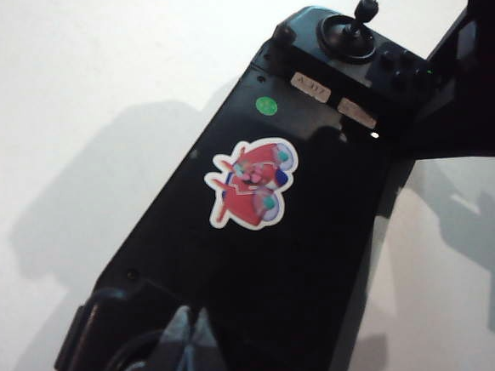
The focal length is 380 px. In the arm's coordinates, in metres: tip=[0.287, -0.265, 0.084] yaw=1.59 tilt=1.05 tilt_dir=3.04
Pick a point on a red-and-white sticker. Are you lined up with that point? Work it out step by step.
Red-and-white sticker: at (252, 180)
Where the gripper would land if it went straight down: (171, 350)
Gap right in the picture ≈ 0.023 m
Gap up in the picture ≈ 0.059 m
Picture right, in the arm's axes = (cos(yaw), sin(yaw)) = (cos(1.59), sin(1.59)) = (-0.019, 1.000)
Picture up, in the arm's axes = (-sin(yaw), cos(yaw)) = (-1.000, -0.019)
Move = gap right · picture right + gap up · picture up = 0.023 · (-0.019, 1.000) + 0.059 · (-1.000, -0.019) = (-0.059, 0.022) m
Target = tip + move = (0.287, -0.265) + (-0.059, 0.022) = (0.228, -0.243) m
Length of the move = √((-0.059)² + 0.022²) = 0.063 m
Lined up (within 0.02 m)? 0.063 ≥ 0.02, so no
